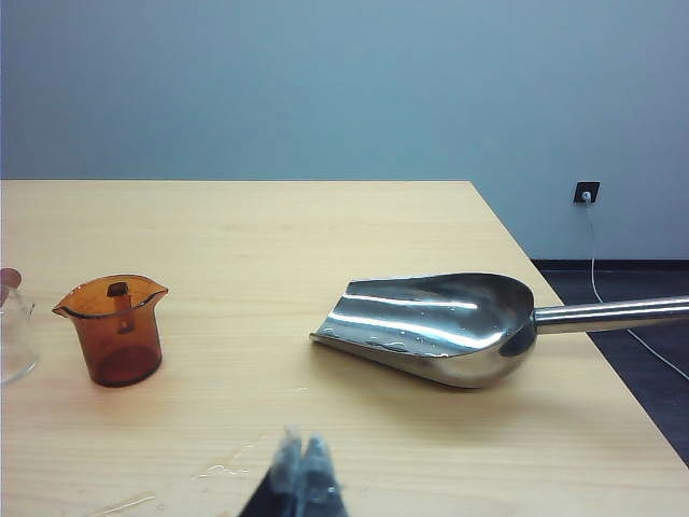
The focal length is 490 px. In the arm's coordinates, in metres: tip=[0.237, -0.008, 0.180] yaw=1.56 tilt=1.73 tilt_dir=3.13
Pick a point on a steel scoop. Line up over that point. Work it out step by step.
Steel scoop: at (441, 324)
Going straight down, the gripper lands: below the picture
Offset right in the picture ≈ 0.078 m
Offset up in the picture ≈ 0.276 m
Picture right, in the arm's axes = (cos(yaw), sin(yaw)) = (cos(1.56), sin(1.56)) = (0.011, 1.000)
Picture up, in the arm's axes = (-sin(yaw), cos(yaw)) = (-1.000, 0.011)
Move = offset right × picture right + offset up × picture up = 0.078 × (0.011, 1.000) + 0.276 × (-1.000, 0.011) = (-0.275, 0.081) m
Target = tip + move = (0.237, -0.008) + (-0.275, 0.081) = (-0.038, 0.073) m
Distance to move = √((-0.275)² + 0.081²) = 0.287 m
Already lined up (within 0.02 m)? 0.287 ≥ 0.02, so no
